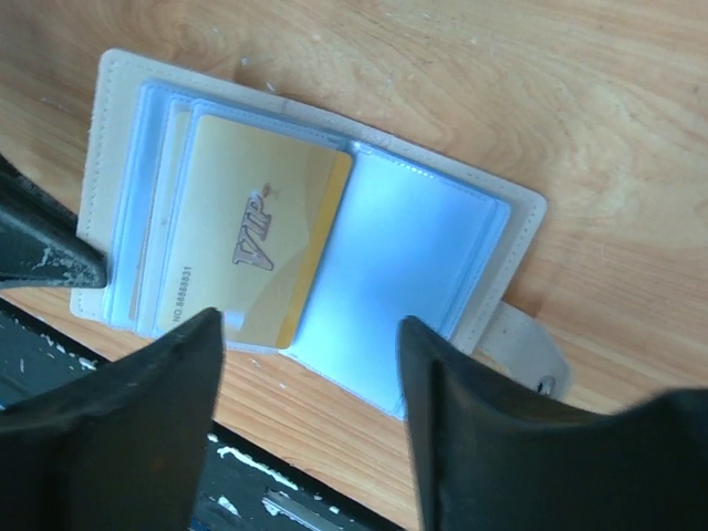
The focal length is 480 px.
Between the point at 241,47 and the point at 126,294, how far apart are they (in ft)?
0.34

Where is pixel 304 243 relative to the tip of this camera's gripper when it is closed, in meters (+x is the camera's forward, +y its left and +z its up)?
(0.028, 0.004, 0.025)

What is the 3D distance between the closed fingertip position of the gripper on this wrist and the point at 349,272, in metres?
0.04

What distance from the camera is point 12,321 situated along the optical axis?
0.26m

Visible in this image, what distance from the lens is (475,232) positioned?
0.544 ft

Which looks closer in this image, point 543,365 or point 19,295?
point 543,365

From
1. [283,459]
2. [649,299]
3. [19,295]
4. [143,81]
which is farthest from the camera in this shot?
[19,295]

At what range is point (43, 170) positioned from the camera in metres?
0.22

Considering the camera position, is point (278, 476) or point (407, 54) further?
point (278, 476)

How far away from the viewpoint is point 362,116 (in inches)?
6.81

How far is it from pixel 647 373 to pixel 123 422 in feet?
0.56

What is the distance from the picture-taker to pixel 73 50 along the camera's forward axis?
0.20 m

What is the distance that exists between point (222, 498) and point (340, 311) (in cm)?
13.9

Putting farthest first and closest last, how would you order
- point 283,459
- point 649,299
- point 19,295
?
point 19,295, point 283,459, point 649,299

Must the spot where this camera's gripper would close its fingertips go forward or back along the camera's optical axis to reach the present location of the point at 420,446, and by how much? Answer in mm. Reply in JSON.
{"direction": "back", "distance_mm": 37}

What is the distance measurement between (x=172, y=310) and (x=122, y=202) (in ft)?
0.14

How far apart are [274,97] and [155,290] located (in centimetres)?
8.5

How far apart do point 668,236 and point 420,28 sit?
106 millimetres

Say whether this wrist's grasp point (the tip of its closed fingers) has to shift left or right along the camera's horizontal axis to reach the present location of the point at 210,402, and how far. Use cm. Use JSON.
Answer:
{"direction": "left", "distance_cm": 2.6}

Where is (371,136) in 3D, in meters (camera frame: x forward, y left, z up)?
(0.170, -0.006, 0.046)

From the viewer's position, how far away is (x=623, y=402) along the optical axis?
6.94 inches

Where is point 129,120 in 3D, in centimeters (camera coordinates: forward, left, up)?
(14.7, 7.1, 4.6)

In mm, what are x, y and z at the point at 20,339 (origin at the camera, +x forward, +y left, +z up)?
(260, 191, -42)

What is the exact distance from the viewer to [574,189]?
0.16m

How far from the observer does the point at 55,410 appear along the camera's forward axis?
0.237 feet

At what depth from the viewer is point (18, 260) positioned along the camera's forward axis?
15.6 cm

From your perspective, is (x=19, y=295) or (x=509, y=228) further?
(x=19, y=295)
